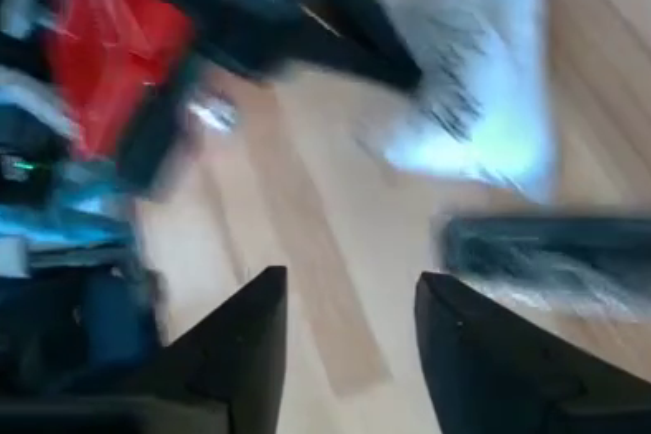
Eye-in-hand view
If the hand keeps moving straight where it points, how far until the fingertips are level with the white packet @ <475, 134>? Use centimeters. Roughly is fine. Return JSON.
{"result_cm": 11}

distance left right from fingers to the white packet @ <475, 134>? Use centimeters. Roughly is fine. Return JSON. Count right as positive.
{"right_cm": 6}

